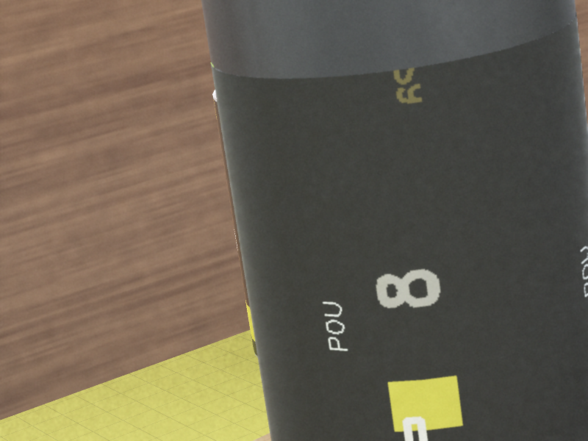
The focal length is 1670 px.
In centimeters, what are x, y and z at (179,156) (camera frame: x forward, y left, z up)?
(100.0, 6.8, 3.8)

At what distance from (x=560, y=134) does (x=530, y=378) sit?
5.7cm

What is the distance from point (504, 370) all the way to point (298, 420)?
5.3 centimetres

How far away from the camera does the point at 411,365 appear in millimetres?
379

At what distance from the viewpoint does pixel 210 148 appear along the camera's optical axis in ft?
3.317

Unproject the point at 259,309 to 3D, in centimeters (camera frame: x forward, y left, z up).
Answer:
(40.3, 0.8, -2.2)

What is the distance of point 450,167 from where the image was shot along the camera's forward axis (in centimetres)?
36.6

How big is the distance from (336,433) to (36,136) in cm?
58.3

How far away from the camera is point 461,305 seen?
1.230 feet

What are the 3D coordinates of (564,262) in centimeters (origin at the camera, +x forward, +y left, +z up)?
(38.6, -6.3, -1.0)

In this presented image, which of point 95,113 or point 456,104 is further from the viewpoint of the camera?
point 95,113

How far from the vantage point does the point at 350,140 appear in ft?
1.201

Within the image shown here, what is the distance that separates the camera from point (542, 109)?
0.374 meters

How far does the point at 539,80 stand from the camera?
0.372 meters

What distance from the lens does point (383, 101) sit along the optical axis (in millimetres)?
362

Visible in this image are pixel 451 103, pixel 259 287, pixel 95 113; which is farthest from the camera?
pixel 95 113

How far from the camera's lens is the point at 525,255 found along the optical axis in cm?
37.8

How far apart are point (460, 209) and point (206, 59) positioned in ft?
2.113

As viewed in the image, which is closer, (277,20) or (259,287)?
(277,20)

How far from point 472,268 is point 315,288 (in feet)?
0.119

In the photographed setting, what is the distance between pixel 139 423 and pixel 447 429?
0.239 metres

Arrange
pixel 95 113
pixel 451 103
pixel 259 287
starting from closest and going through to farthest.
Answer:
pixel 451 103 < pixel 259 287 < pixel 95 113
